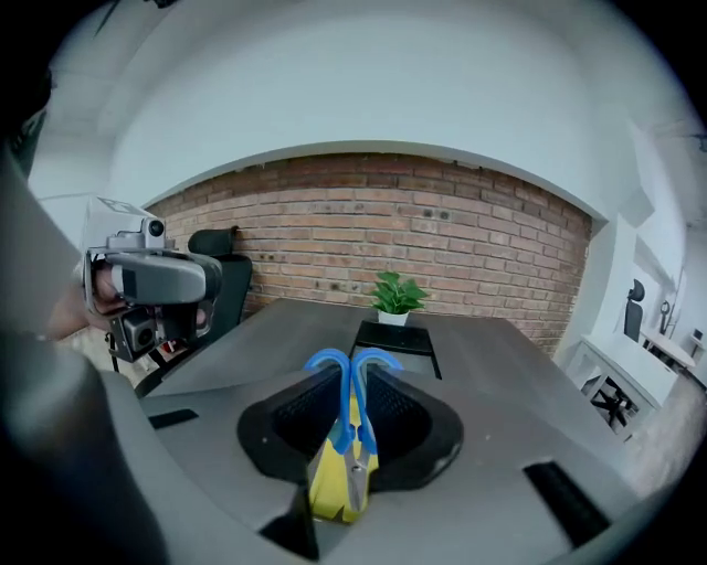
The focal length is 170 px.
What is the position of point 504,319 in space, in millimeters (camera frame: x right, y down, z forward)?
(759, 176, 667)

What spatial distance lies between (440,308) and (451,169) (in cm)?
60.7

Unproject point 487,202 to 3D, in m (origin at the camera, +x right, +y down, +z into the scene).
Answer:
(0.568, -0.349, 0.556)

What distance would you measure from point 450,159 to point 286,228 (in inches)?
30.61

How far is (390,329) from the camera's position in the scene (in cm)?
46.6

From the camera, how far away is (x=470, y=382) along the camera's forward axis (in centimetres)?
34.9

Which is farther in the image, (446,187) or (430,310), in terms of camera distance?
(430,310)

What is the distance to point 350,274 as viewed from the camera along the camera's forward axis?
2.454ft

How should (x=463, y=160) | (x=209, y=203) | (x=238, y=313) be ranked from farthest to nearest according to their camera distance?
1. (x=209, y=203)
2. (x=238, y=313)
3. (x=463, y=160)

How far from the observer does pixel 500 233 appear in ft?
1.902

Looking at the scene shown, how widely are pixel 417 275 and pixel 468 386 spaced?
0.471 meters

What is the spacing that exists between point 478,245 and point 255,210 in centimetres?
105.9

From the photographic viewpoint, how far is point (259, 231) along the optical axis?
2.504 feet

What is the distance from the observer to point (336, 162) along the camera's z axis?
0.616 m

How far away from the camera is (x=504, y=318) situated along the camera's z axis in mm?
677

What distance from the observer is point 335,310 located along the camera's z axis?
0.731 meters
